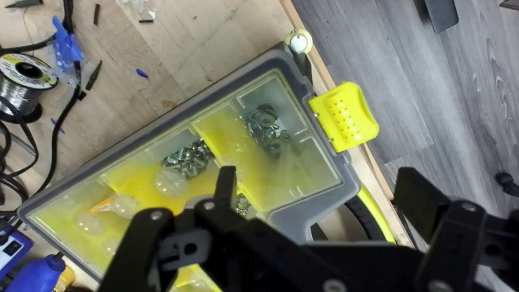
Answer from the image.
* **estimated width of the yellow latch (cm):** 3.4
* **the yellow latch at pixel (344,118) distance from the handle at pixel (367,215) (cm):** 13.5
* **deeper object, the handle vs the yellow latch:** handle
